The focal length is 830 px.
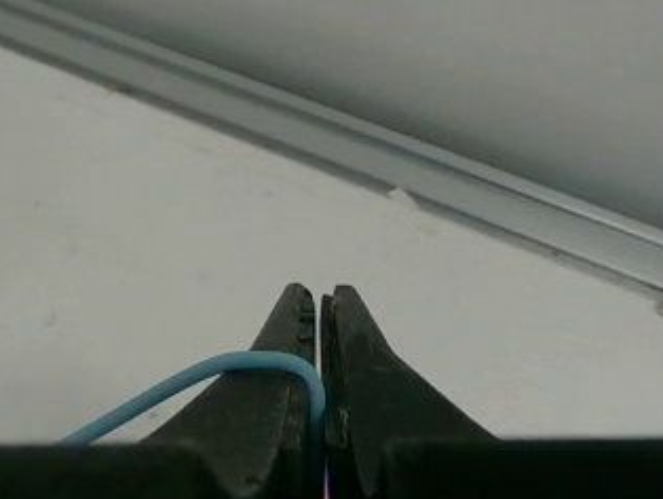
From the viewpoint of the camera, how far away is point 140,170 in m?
0.544

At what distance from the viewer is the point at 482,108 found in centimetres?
53.7

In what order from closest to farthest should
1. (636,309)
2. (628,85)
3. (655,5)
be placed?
1. (655,5)
2. (628,85)
3. (636,309)

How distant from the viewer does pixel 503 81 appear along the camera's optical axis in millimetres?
507

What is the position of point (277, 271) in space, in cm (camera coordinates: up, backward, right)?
(-1.3, -51.0, -3.3)

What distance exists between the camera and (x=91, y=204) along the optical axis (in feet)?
1.749

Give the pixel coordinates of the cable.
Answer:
(243, 360)

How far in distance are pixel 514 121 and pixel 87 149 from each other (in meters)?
0.283

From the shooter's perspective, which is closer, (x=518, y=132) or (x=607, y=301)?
(x=607, y=301)

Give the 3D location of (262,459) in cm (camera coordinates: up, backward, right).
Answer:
(-1.8, -7.4, -0.6)

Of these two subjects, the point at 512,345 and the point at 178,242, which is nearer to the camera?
the point at 512,345

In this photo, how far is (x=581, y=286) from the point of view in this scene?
1.654ft

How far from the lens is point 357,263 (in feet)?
1.679

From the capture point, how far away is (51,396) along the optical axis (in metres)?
0.479

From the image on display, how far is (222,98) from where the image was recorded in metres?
0.581

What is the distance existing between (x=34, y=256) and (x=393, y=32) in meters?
0.264

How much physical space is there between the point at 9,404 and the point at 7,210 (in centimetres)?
12.8

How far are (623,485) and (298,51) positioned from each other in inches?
21.96
